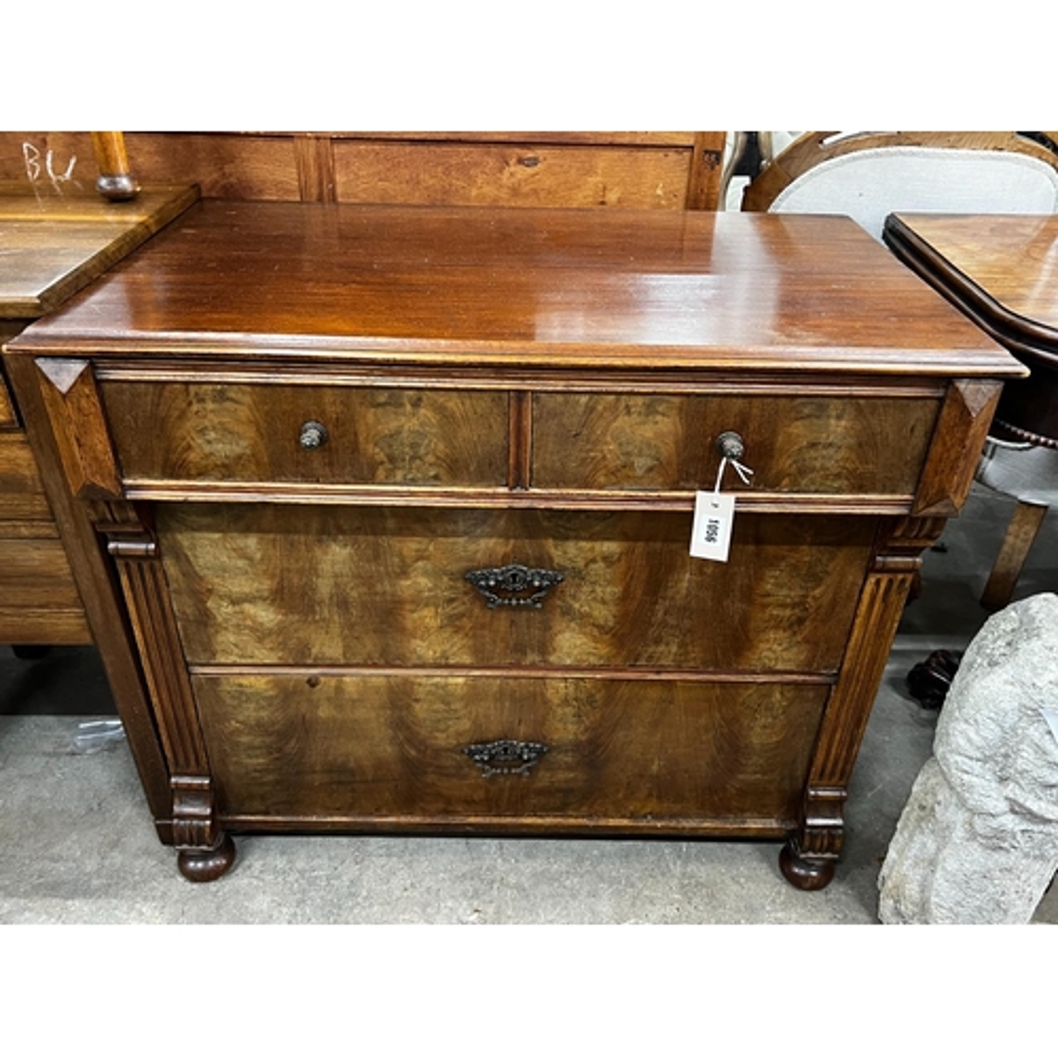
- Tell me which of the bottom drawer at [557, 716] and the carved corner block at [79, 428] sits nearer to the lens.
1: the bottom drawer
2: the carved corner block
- 2
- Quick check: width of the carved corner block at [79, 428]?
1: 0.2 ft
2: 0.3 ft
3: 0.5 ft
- 1
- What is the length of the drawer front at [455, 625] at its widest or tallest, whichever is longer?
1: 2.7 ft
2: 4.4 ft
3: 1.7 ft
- 1
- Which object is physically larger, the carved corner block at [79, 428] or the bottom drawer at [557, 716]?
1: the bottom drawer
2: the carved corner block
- 1
